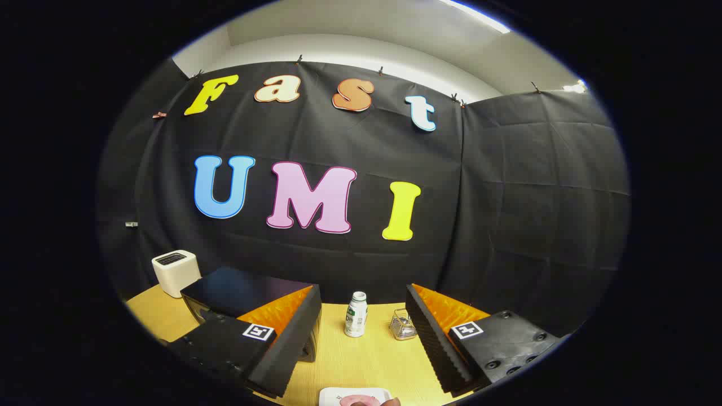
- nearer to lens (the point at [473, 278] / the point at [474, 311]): point at [474, 311]
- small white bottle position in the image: [356, 314]
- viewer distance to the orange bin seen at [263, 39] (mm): not in view
